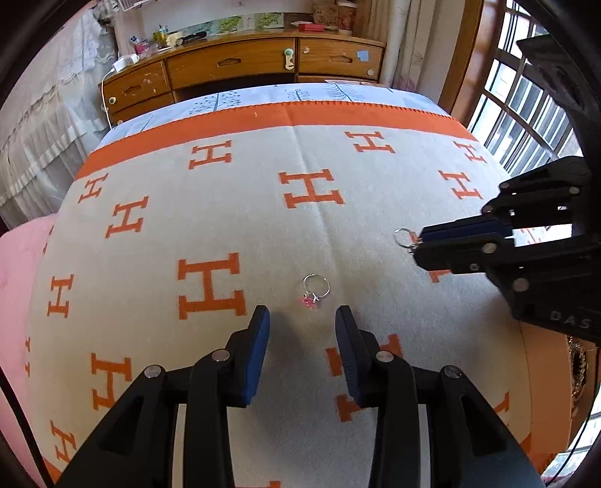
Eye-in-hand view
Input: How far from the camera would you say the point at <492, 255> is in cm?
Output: 7.8 cm.
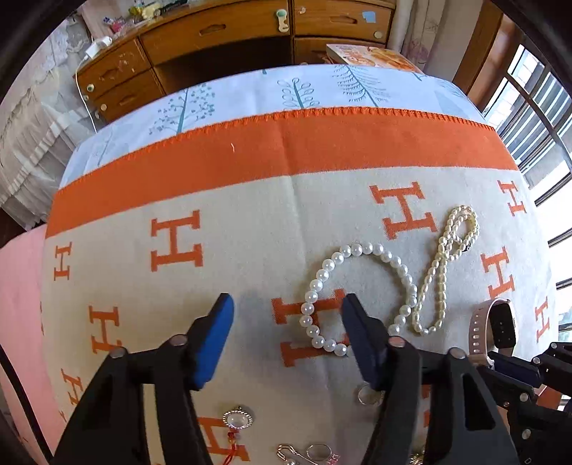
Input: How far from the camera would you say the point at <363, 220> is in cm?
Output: 14.4 cm.
